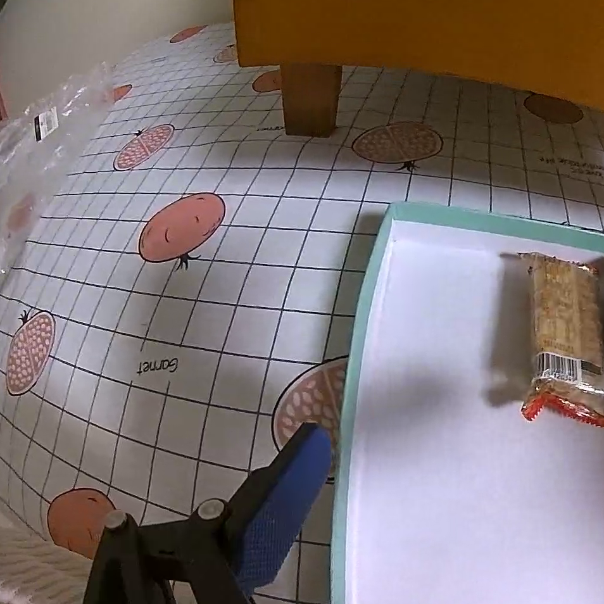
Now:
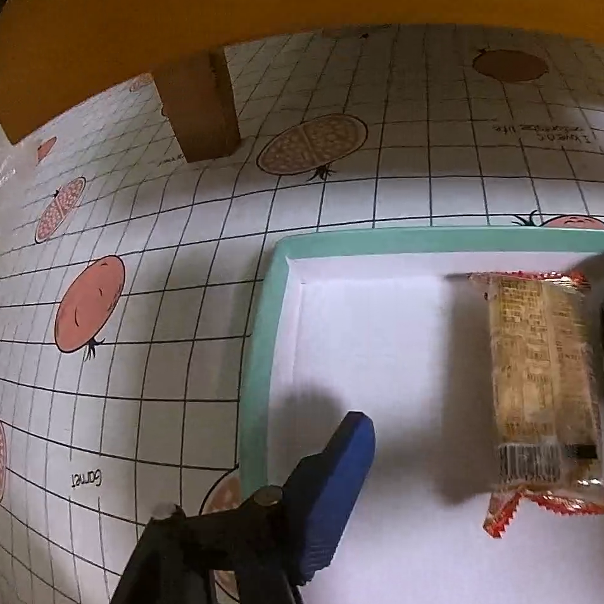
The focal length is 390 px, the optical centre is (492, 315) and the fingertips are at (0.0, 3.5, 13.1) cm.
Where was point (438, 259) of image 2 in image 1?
[498, 239]
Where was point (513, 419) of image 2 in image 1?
[549, 338]
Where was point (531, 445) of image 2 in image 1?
[559, 355]
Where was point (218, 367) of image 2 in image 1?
[318, 289]
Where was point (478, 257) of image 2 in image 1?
[527, 242]
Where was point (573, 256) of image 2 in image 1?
[591, 254]
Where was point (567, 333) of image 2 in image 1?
[586, 297]
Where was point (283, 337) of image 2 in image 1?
[381, 275]
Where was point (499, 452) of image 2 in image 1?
[537, 358]
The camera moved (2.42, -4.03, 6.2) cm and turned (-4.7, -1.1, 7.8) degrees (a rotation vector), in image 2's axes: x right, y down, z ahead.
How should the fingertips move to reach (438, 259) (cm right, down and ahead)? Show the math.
Match in image 1: (498, 239)
Lens distortion: small
Without the rotation = (498, 239) rotated by (4.7, 1.1, -7.8) degrees = (493, 205)
Shift in x = 493 - 438 = 55 px
Pixels from centre = 493 - 492 = 1 px
Depth = (focal length * move right - pixels from centre * move ahead) / shift = (390 * 2.42 - 1 * 6.2) / 55 = (943.8 - 6.2) / 55 = 937.6 / 55 = 17.0 cm
Right of the camera = (x - centre x) * depth / focal length = (438 - 492) * 17.0 / 390 = -2.4 cm
Down from the camera = (y - centre y) * depth / focal length = (259 - 315) * 17.0 / 390 = -2.4 cm
From the fingertips = (right, down, depth) - fingertips = (-2.4, -2.4, 17.0) - (0.0, 3.5, 13.1) = (-2.4, -5.9, 3.9) cm
Would the fingertips close on that exact spot? no
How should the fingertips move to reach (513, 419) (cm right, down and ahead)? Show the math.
Match in image 1: (549, 338)
Lens distortion: small
Without the rotation = (549, 338) rotated by (4.7, 1.1, -7.8) degrees = (557, 298)
Shift in y = 298 - 419 = -121 px
Pixels from centre = 298 - 315 = -17 px
Depth = (focal length * move down - pixels from centre * move ahead) / shift = (390 * (-4.03) - (-17) * 6.2) / (-121) = (-1571.7 - (-105.4)) / (-121) = -1466.3 / (-121) = 12.1 cm
Right of the camera = (x - centre x) * depth / focal length = (513 - 492) * 12.1 / 390 = 0.7 cm
Down from the camera = (y - centre y) * depth / focal length = (419 - 315) * 12.1 / 390 = 3.2 cm
From the fingertips = (right, down, depth) - fingertips = (0.7, 3.2, 12.1) - (0.0, 3.5, 13.1) = (0.7, -0.3, -1.0) cm
Would the fingertips close on that exact spot? yes
